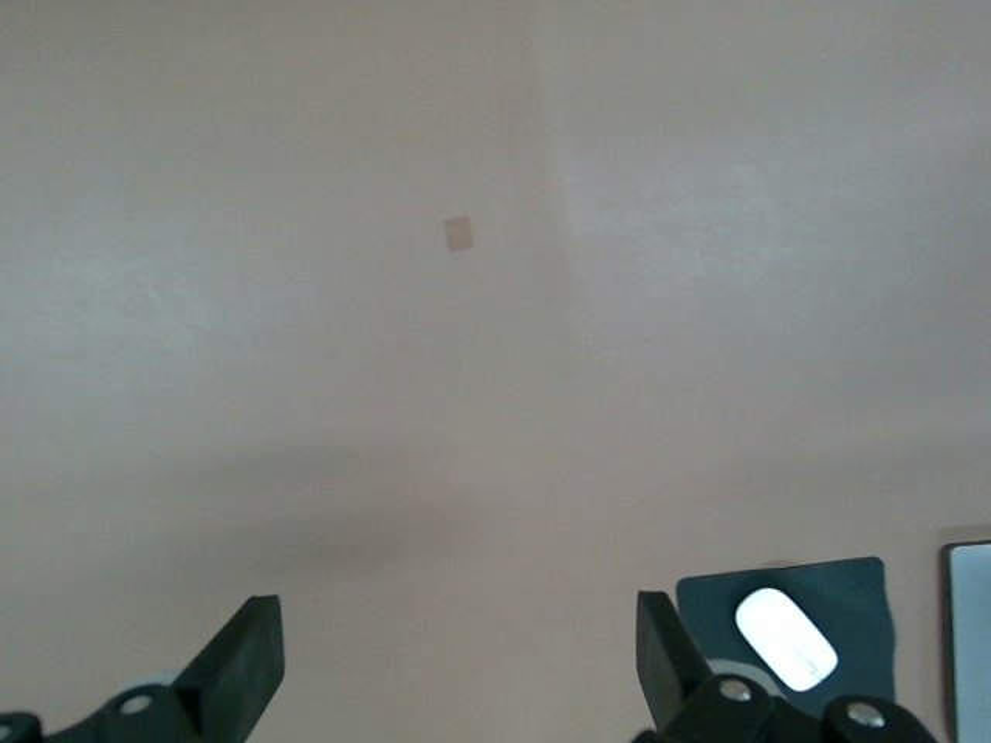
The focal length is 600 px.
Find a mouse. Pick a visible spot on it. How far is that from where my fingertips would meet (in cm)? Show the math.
Where the fingertips would meet: pixel (462, 605), depth ≈ 16.4 cm
Mouse: pixel (785, 640), depth ≈ 56.9 cm
Ahead = object depth − fingertip depth = 56.9 − 16.4 = 40.5 cm
Right of the fingertips ≈ 28.3 cm
Down from the fingertips ≈ 18.8 cm
Distance = √(ahead² + right² + down²) = √(40.5² + 28.3² + 18.8²) = 52.9 cm
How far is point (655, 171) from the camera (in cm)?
55.6
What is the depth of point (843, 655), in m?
0.591
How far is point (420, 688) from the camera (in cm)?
60.0
